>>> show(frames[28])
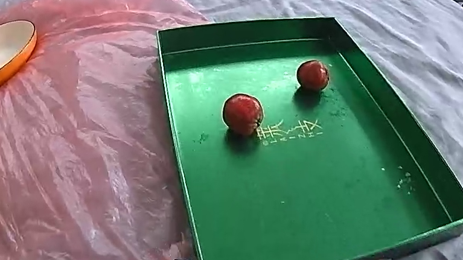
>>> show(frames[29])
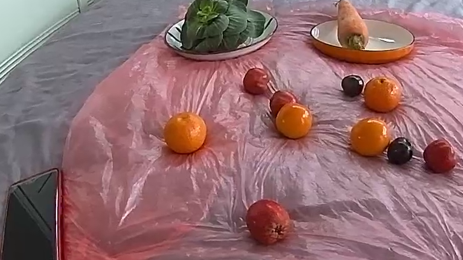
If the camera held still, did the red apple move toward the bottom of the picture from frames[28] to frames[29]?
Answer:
yes
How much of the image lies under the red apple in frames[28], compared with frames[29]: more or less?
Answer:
more
